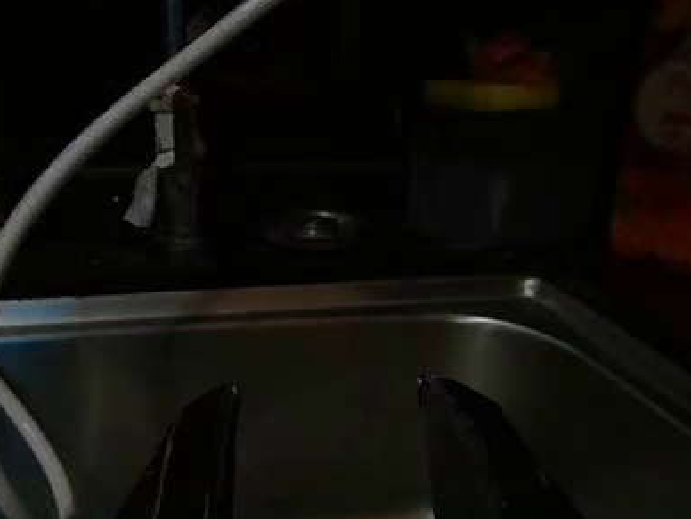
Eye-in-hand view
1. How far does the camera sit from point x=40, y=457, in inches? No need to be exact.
It's about 17 inches away.
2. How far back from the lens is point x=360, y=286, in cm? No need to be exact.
It's roughly 53 centimetres from the lens.
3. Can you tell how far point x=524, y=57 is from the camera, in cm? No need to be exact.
53 centimetres from the camera.
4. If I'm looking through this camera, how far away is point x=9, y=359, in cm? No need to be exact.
The depth is 45 centimetres.
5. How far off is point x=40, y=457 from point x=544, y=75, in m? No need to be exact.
Roughly 0.44 metres in a straight line.
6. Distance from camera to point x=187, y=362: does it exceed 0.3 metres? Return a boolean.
true
